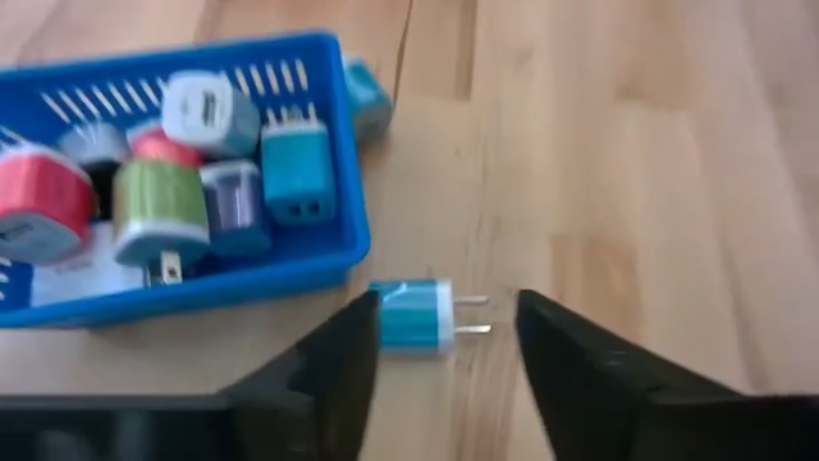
direction to move the teal plug-shaped block @ (371, 104) to reach the blue tray @ (58, 95), left or right: left
Carrying the small teal-blue block @ (297, 160) to the blue tray @ (58, 95) means a horizontal move to the left in the frame.
